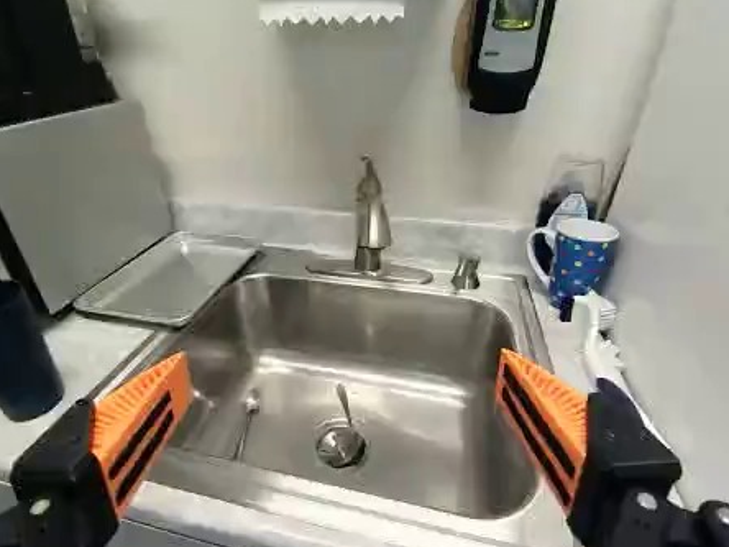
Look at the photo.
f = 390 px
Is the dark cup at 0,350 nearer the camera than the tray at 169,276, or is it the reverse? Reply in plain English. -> Looks like the dark cup.
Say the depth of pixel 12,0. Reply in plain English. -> I'd say 52.4 centimetres.
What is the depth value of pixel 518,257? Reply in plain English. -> Somewhere near 82.2 centimetres.
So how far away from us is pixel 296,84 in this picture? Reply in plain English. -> Its depth is about 75.9 centimetres.
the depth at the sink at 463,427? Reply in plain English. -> Roughly 72.6 centimetres.
